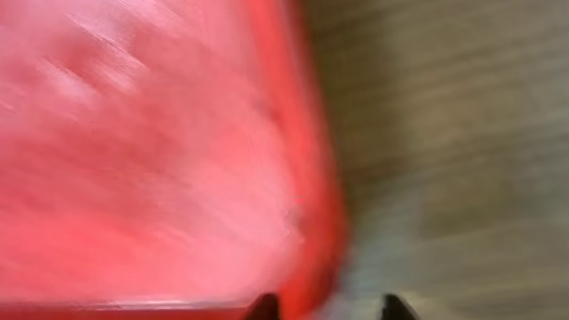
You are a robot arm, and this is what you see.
The point at (121, 261) sits 5.3 inches from the camera.
The distance from the camera to the point at (206, 304) is 5.3 inches.
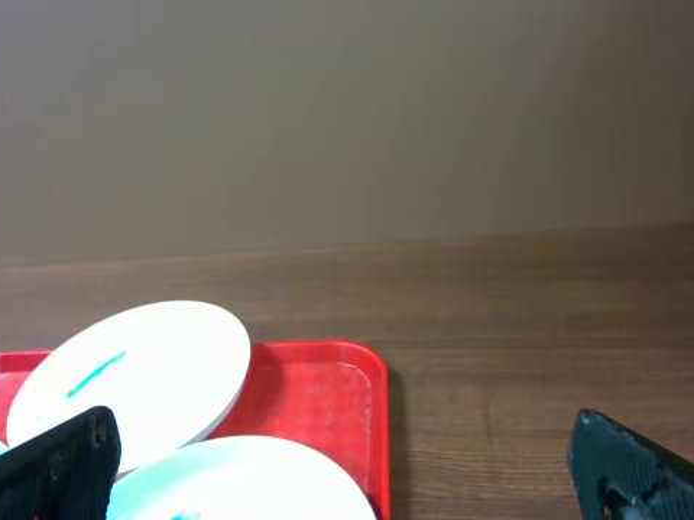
The point at (127, 340) sits 16.9 inches from the camera.
The distance from the camera to the point at (492, 72) is 20.4 inches.
